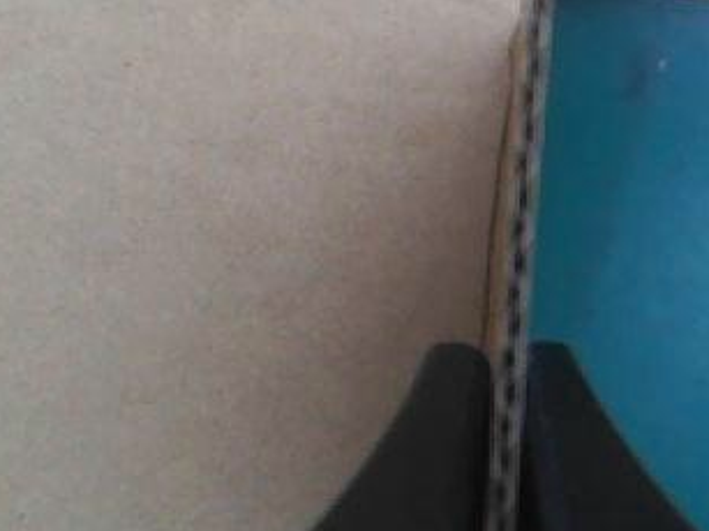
Q1. For this image, determine the depth of point x=456, y=338. (Unit: mm) Roughly is fine. Digits only.
A1. 185

Q2. What's the camera depth reading for point x=458, y=278? (Unit: mm) Roughly is fine. Digits only.
A2. 182

Q3. Checking: how far is point x=456, y=338 from point x=312, y=331? (Unit: mm) Roughly is fine. Digits only.
A3. 23

Q4. Does point x=204, y=65 lie beyond 100 millimetres of the camera? Yes or no?
A4. Yes

